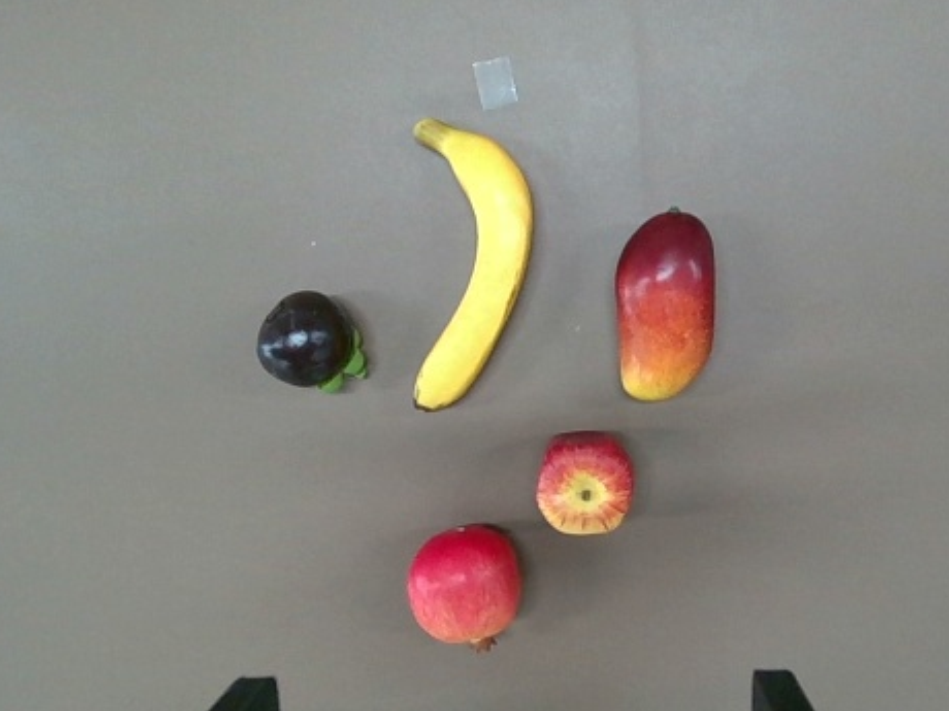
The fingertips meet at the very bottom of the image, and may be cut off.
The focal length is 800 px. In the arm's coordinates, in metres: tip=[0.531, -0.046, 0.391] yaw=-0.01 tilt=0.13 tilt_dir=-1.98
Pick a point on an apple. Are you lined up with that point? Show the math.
Apple: pixel (584, 483)
Spot straight below the gripper: (584, 362)
Offset right in the picture ≈ 0.001 m
Offset up in the picture ≈ -0.068 m
Picture right, in the arm's axes = (cos(yaw), sin(yaw)) = (cos(-0.01), sin(-0.01)) = (1.000, -0.010)
Picture up, in the arm's axes = (-sin(yaw), cos(yaw)) = (0.010, 1.000)
Move = offset right · picture right + offset up · picture up = 0.001 · (1.000, -0.010) + (-0.068) · (0.010, 1.000) = (0.000, -0.068) m
Target = tip + move = (0.531, -0.046) + (0.000, -0.068) = (0.531, -0.114) m
Length of the move = √(0.000² + (-0.068)²) = 0.068 m
Lined up (within 0.02 m)? 0.068 ≥ 0.02, so no
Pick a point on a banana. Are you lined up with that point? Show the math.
Banana: pixel (485, 258)
Spot straight below the gripper: (584, 362)
Offset right in the picture ≈ -0.062 m
Offset up in the picture ≈ 0.073 m
Picture right, in the arm's axes = (cos(yaw), sin(yaw)) = (cos(-0.01), sin(-0.01)) = (1.000, -0.010)
Picture up, in the arm's axes = (-sin(yaw), cos(yaw)) = (0.010, 1.000)
Move = offset right · picture right + offset up · picture up = -0.062 · (1.000, -0.010) + 0.073 · (0.010, 1.000) = (-0.061, 0.074) m
Target = tip + move = (0.531, -0.046) + (-0.061, 0.074) = (0.470, 0.028) m
Length of the move = √((-0.061)² + 0.074²) = 0.096 m
Lined up (within 0.02 m)? 0.096 ≥ 0.02, so no
